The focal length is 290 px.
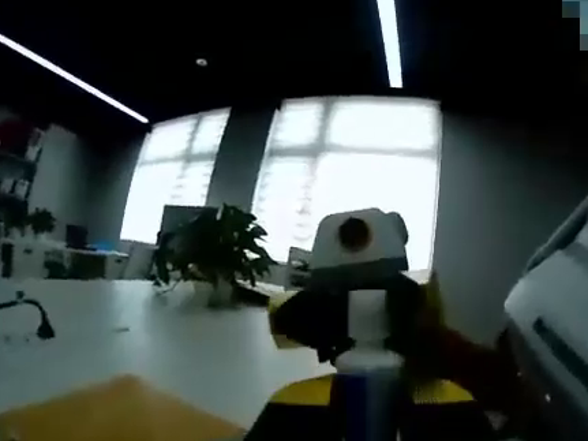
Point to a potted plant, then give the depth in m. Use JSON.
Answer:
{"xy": [214, 254], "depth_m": 1.042}

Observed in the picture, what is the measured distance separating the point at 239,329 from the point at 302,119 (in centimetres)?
293.1

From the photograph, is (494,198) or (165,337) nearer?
(165,337)

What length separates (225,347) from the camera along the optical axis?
550mm

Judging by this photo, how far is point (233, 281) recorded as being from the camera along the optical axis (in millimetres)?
1074

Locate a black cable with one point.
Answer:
[44, 328]

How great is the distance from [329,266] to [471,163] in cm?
277.0

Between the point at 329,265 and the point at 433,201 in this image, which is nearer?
the point at 329,265

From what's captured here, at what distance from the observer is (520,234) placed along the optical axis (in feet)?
6.520

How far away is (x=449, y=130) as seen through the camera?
250.8cm

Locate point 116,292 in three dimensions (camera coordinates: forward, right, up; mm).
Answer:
(867, -653, -225)

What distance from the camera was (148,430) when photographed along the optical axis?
0.183 m

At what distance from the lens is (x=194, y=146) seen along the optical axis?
12.393ft

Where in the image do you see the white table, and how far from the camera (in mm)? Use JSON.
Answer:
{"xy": [139, 336], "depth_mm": 502}

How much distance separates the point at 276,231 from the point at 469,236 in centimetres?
193.6

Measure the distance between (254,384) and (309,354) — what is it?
0.700ft

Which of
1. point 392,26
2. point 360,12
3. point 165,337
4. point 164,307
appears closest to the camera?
point 165,337

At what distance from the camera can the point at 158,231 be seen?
3.344 meters

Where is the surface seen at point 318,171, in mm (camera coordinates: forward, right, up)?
(3006, 249, 519)

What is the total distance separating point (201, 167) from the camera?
3.630 m
